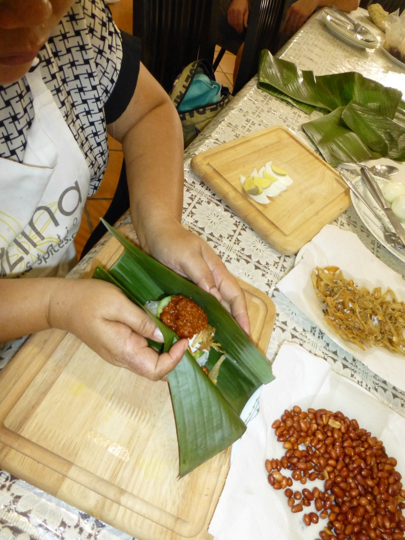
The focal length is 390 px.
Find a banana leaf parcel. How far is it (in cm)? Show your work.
Pixel: (187, 377)
Endpoints: (106, 224), (233, 440)
Span in pixels = sqrt((233 - 106)^2 + (440 - 224)^2) = 251 px
Physical span ≈ 28.8 cm
Depth = focal length * physical span / span in pixels = 390 * 28.8 / 251 = 44.7 cm
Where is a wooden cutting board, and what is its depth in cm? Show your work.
Pixel: (288, 205)
Endpoints: (202, 152), (336, 217)
Span in pixels = sqrt((336 - 202)^2 + (217 - 152)^2) = 149 px
Physical span ≈ 25.6 cm
Depth = focal length * physical span / span in pixels = 390 * 25.6 / 149 = 67.0 cm
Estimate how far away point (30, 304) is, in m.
0.407
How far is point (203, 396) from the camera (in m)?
0.427
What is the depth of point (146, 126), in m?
0.588
